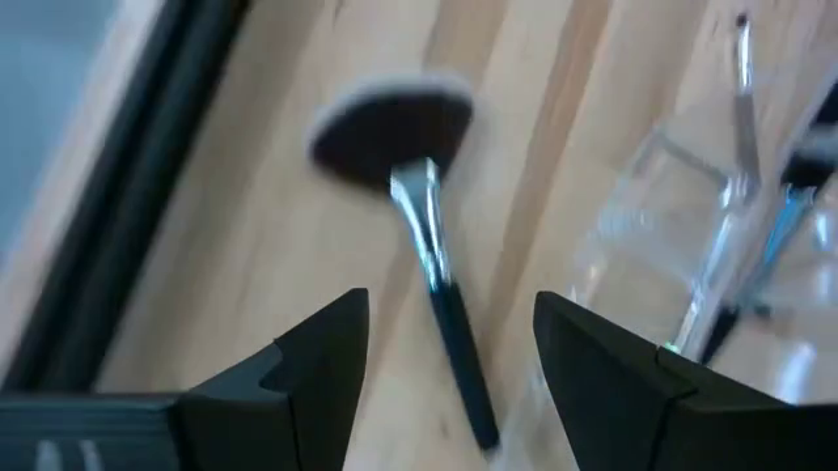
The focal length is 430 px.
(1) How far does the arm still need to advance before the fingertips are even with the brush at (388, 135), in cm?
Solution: approximately 7.7 centimeters
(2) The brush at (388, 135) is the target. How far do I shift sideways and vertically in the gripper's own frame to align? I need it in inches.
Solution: 0.9 inches to the left, 1.4 inches up
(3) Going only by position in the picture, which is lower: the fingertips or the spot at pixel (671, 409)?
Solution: the spot at pixel (671, 409)
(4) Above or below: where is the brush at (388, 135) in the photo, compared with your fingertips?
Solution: above
